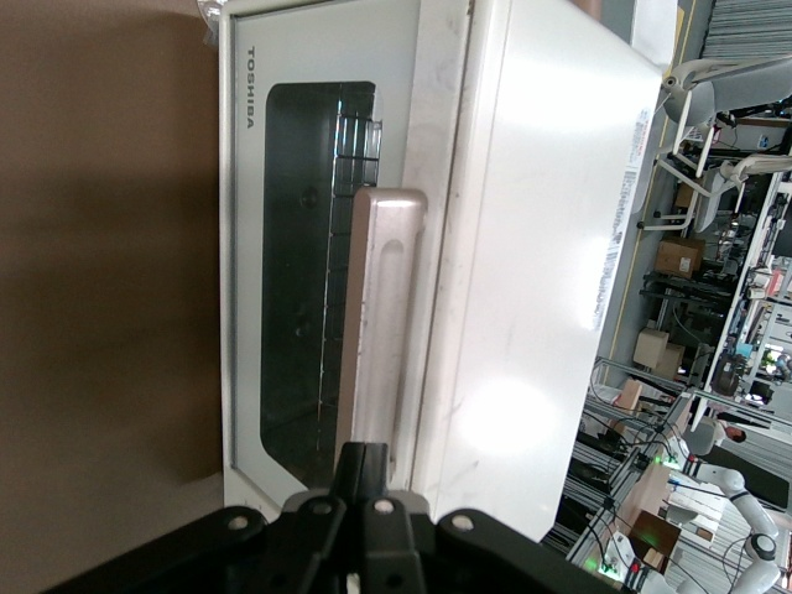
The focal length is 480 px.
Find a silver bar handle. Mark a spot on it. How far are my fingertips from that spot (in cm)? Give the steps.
Where the fingertips would meet: at (371, 461), depth ≈ 15.5 cm
Silver bar handle: at (378, 322), depth ≈ 18.3 cm
Forward = object depth − fingertip depth = 18.3 − 15.5 = 2.8 cm
Right of the fingertips ≈ 0.1 cm
Down from the fingertips ≈ -4.4 cm
Distance = √(forward² + right² + down²) = √(2.8² + 0.1² + (-4.4)²) = 5.2 cm
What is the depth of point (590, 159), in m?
0.246
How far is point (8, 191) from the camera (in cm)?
24.0
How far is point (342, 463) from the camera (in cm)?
13.3
